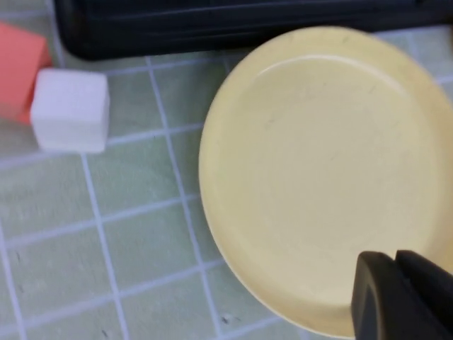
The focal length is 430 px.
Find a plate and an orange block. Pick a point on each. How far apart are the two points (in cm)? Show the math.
Plate: at (318, 163), depth: about 27.1 cm
Orange block: at (18, 71), depth: about 20.0 cm
Difference in the image plane: about 16.0 cm
Depth difference = 27.1 - 20.0 = 7.1 cm
Straight-line distance = sqrt(difference in the image plane^2 + depth difference^2) = sqrt(16.0^2 + 7.1^2) = 17.5 cm
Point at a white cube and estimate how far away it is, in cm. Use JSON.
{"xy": [71, 110], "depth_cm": 20.4}
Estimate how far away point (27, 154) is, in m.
0.227
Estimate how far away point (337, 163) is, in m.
0.274
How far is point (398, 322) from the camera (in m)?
0.078
